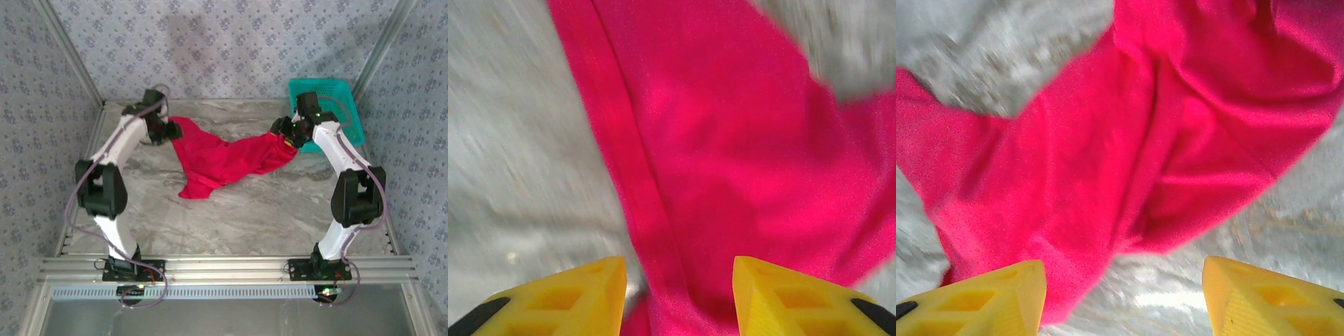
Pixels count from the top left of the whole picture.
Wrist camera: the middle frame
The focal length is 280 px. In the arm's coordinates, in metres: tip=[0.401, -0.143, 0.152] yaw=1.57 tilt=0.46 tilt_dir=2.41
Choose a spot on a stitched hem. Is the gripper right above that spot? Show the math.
Stitched hem: at (624, 161)
Where the gripper would land: (626, 196)
Offset right in the picture ≈ -0.001 m
Offset up in the picture ≈ 0.028 m
Picture right, in the arm's axes = (cos(yaw), sin(yaw)) = (cos(1.57), sin(1.57)) = (0.001, 1.000)
Picture up, in the arm's axes = (-sin(yaw), cos(yaw)) = (-1.000, 0.001)
Move = offset right × picture right + offset up × picture up = -0.001 × (0.001, 1.000) + 0.028 × (-1.000, 0.001) = (-0.028, -0.001) m
Target = tip + move = (0.401, -0.143) + (-0.028, -0.001) = (0.373, -0.144) m
Length of the move = √((-0.028)² + (-0.001)²) = 0.028 m
Lined up (within 0.02 m)? 0.028 ≥ 0.02, so no
